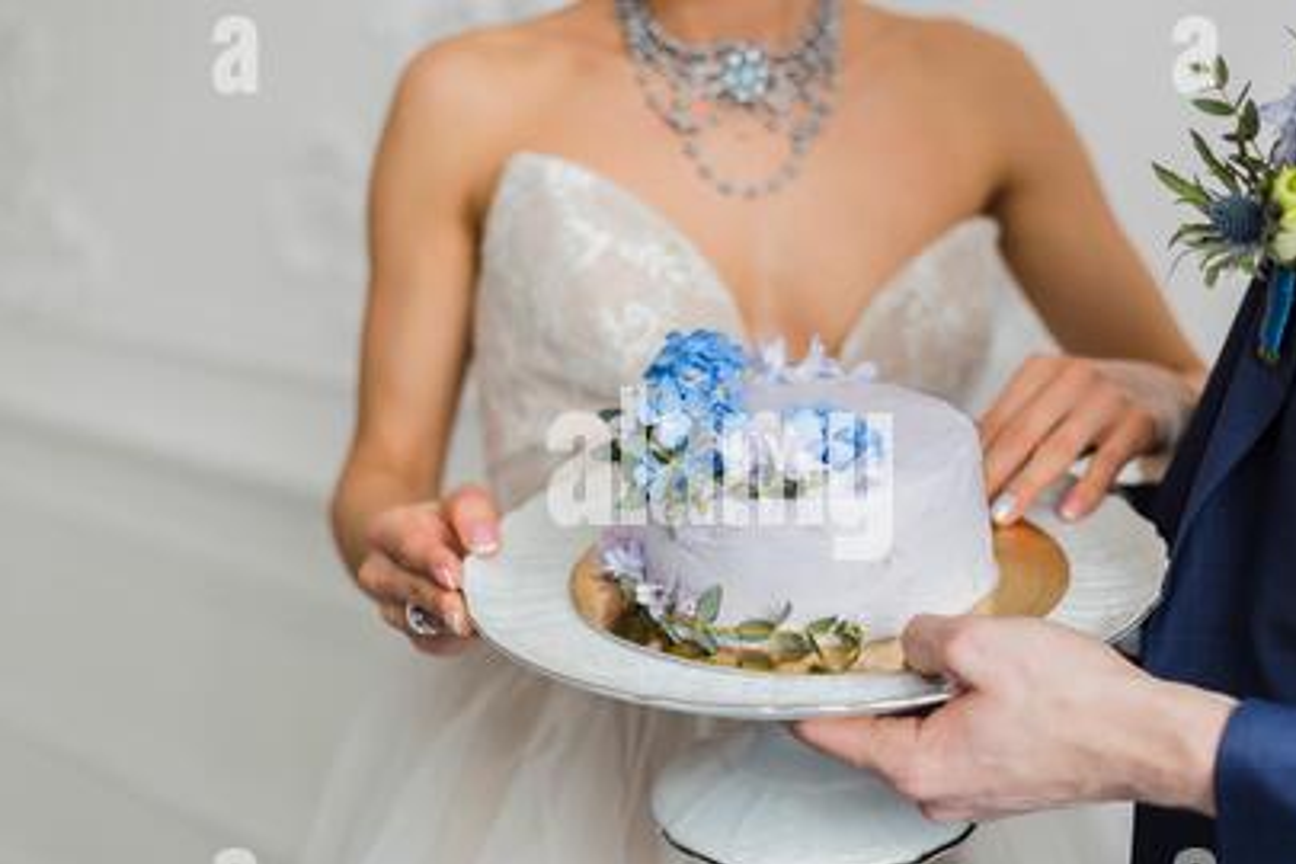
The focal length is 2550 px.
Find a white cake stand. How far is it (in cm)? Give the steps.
Location: (760, 760)
Edge pixels: (497, 644), (1137, 625)
Apparent span = √((1137 − 497)² + (644 − 625)²) = 640 px
Actual span ≈ 29.1 cm
Depth = focal length × actual span ÷ apparent span = 2550 × 29.1 ÷ 640 = 115.9 cm
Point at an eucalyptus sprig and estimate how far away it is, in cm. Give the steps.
Location: (753, 638)
Edge pixels: (628, 603), (862, 651)
Apparent span = √((862 − 628)² + (651 − 603)²) = 239 px
Actual span ≈ 10.3 cm
Depth = focal length × actual span ÷ apparent span = 2550 × 10.3 ÷ 239 = 109.9 cm
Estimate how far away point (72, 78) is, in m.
2.129
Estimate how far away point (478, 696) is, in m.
1.483
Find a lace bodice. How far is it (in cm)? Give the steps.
Location: (654, 283)
Edge pixels: (481, 308), (1038, 328)
Apparent span = √((1038 − 481)² + (328 − 308)²) = 557 px
Actual span ≈ 33.3 cm
Depth = focal length × actual span ÷ apparent span = 2550 × 33.3 ÷ 557 = 152.5 cm
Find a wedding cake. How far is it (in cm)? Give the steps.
Location: (792, 507)
Edge pixels: (619, 478), (990, 539)
Apparent span = √((990 − 619)² + (539 − 478)²) = 376 px
Actual span ≈ 16.4 cm
Depth = focal length × actual span ÷ apparent span = 2550 × 16.4 ÷ 376 = 111.2 cm
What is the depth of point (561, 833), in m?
1.383
